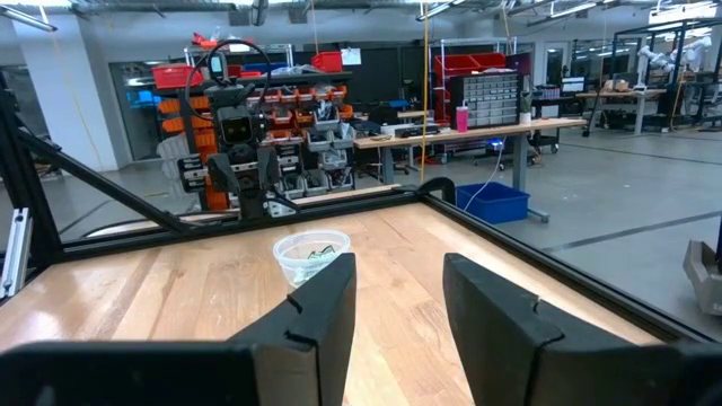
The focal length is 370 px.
Q1. Give me the range from the camera to the spot at pixel (78, 29). No need to be exact.
A1. 4.7 m

Q2. Give me the range from the camera to the spot at pixel (40, 49). No need to be exact.
A2. 4.7 m

Q3. Give me the range from the camera to the spot at pixel (596, 19). No need to be exact.
A3. 5.3 m

Q4. Give me the range from the camera to the spot at pixel (458, 33). No need to be exact.
A4. 5.3 m

